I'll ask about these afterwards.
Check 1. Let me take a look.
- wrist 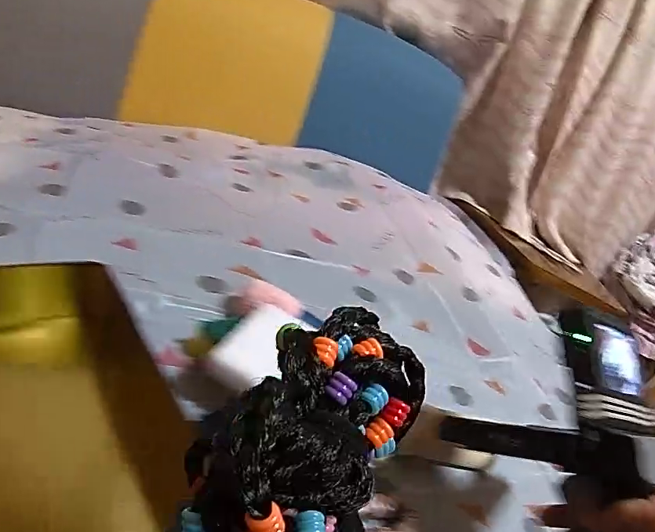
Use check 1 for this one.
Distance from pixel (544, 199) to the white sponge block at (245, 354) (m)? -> Just about 1.289 m.
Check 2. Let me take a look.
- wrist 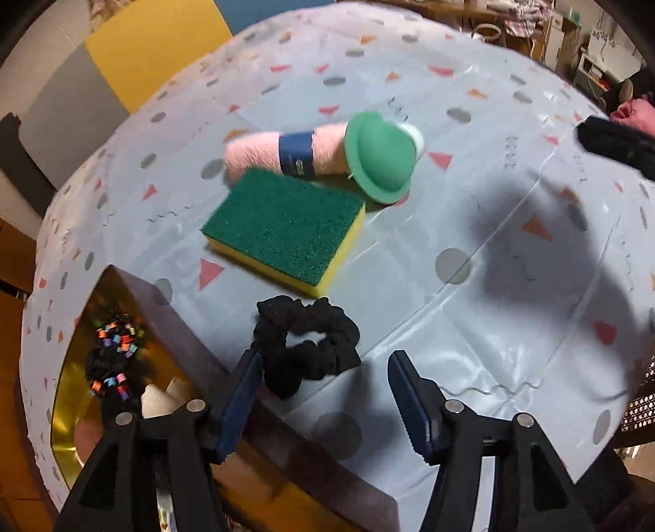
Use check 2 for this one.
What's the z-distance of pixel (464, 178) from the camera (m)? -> I'd say 0.196 m.
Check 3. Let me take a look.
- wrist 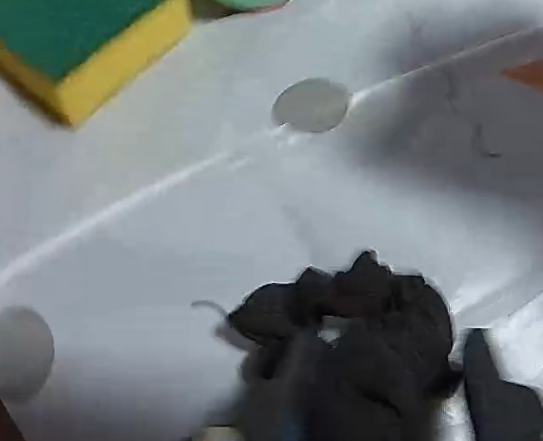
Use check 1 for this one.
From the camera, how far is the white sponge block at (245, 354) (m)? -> Somewhere near 0.305 m.
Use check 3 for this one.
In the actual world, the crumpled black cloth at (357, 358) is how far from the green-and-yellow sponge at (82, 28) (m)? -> They're about 0.157 m apart.
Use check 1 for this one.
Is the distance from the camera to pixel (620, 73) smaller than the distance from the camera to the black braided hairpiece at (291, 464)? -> No
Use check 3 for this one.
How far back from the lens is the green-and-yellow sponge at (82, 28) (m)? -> The camera is 0.181 m from the green-and-yellow sponge at (82, 28).
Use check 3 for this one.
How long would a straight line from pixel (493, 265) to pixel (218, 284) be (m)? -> ~0.085 m
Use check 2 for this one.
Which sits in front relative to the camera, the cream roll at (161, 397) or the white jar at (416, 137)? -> Should be the cream roll.
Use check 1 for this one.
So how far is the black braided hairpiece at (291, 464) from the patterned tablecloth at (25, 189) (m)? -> 0.522 m
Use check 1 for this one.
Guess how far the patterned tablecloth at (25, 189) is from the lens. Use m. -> It's roughly 0.475 m from the lens.
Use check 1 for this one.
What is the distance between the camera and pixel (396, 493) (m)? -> Close to 0.322 m.
